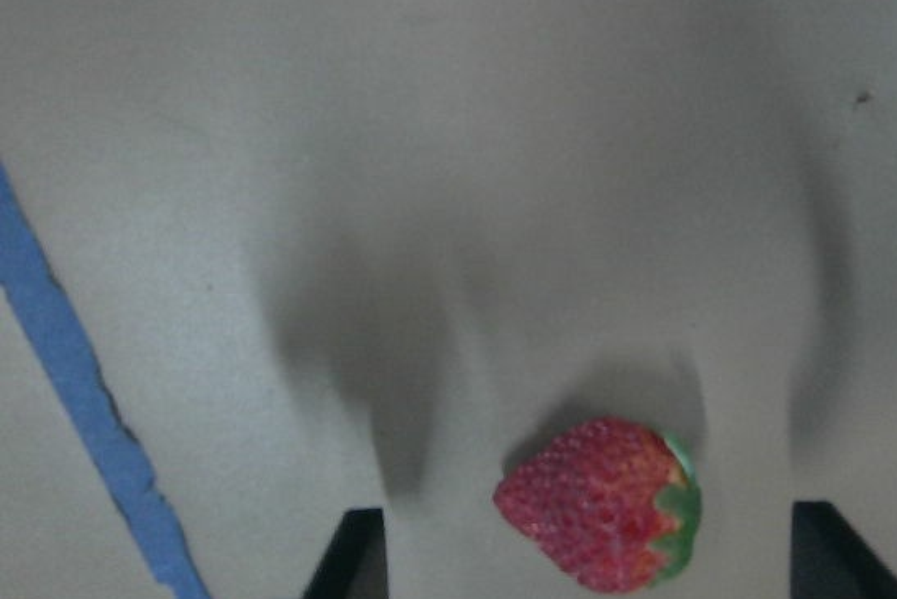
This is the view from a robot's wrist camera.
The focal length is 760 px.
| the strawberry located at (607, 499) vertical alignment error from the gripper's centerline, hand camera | up: 0.7 inches |
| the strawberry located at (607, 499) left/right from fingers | right: 0.1 inches |
